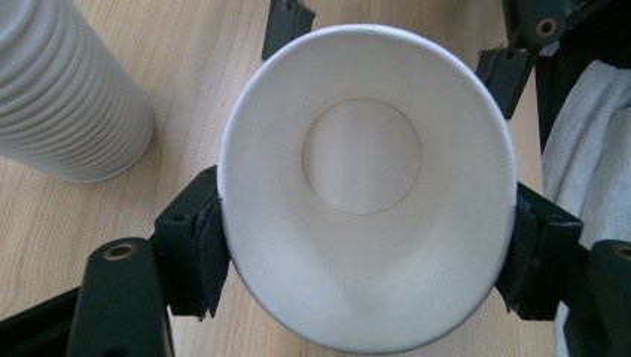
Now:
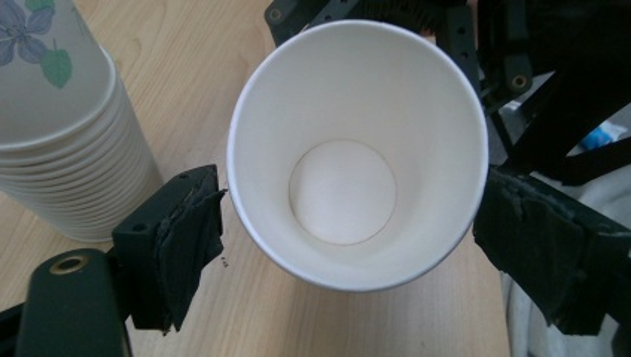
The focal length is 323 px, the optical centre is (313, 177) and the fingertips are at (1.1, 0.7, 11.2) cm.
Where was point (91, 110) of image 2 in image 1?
[14, 15]
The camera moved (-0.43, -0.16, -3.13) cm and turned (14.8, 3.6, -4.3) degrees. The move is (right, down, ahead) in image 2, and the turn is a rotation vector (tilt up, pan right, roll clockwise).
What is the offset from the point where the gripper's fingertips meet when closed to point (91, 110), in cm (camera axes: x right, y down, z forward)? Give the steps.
In image 1: (14, 15)
Lens distortion: small
Corrected for the turn = (14, 15) rotated by (-14.8, -3.6, 4.3) degrees = (16, 82)
Disparity in x = 16 - 91 = -75 px
Pixels from centre = 16 - 313 = -297 px
Depth = (focal length · move right - pixels from centre · move ahead) / disparity = (323 · (-0.43) - (-297) · (-3.13)) / (-75) = (-138.89 - 929.61) / (-75) = -1068.5 / (-75) = 14.2 cm
Right of the camera = (x - centre x) · depth / focal length = (91 - 313) · 14.2 / 323 = -9.8 cm
Down from the camera = (y - centre y) · depth / focal length = (110 - 177) · 14.2 / 323 = -2.9 cm
From the fingertips = (right, down, depth) - fingertips = (-9.8, -2.9, 14.2) - (1.1, 0.7, 11.2) = (-10.9, -3.6, 3.0) cm
Between the fingers? no
